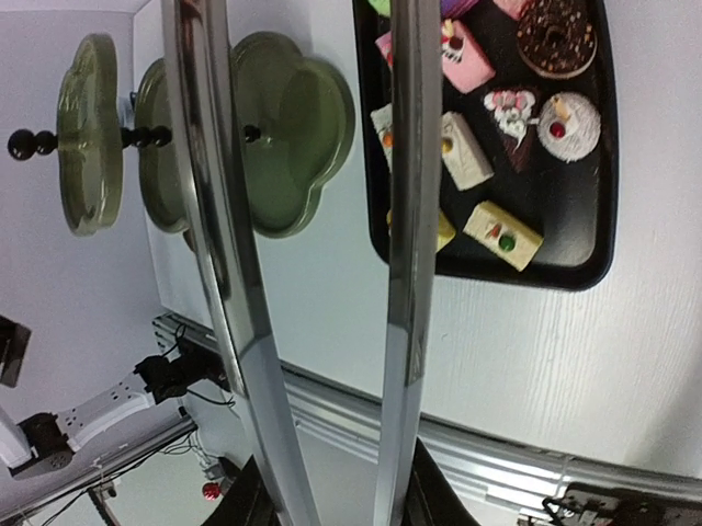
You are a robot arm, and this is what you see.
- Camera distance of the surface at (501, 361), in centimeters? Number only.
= 36
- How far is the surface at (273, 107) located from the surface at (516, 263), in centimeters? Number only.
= 35
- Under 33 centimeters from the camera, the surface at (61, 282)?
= No
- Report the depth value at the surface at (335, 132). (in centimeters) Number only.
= 41
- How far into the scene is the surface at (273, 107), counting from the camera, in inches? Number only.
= 18
